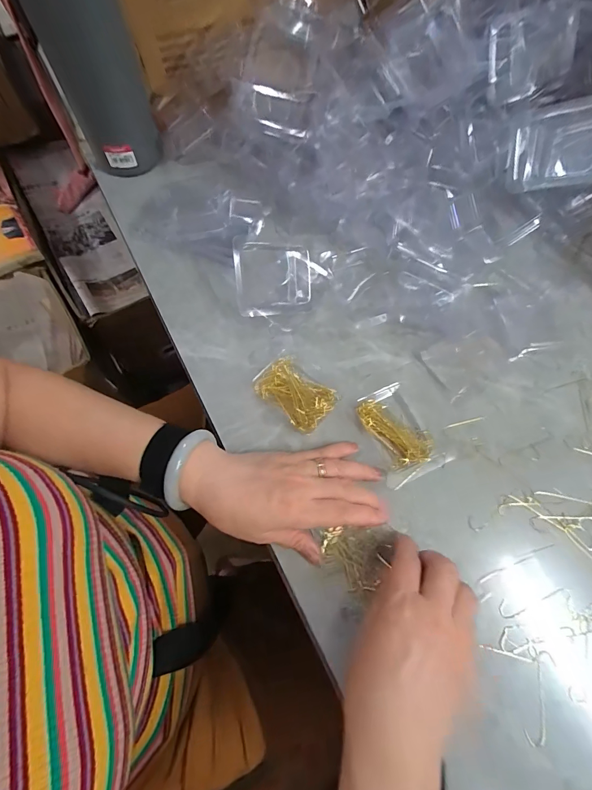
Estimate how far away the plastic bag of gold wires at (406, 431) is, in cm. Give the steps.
Endpoints: (379, 389), (423, 475)
Real size ≈ 9.2 cm
Apparent size = √((423 - 379)² + (475 - 389)²) = 97 px
Focal length ≈ 370 px
Depth = focal length · real size / apparent size = 370 · 9.2 / 97 = 35.1 cm
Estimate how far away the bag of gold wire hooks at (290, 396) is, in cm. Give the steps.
Endpoints: (264, 368), (323, 419)
Real size ≈ 7.5 cm
Apparent size = √((323 - 264)² + (419 - 368)²) = 78 px
Depth = focal length · real size / apparent size = 370 · 7.5 / 78 = 35.6 cm
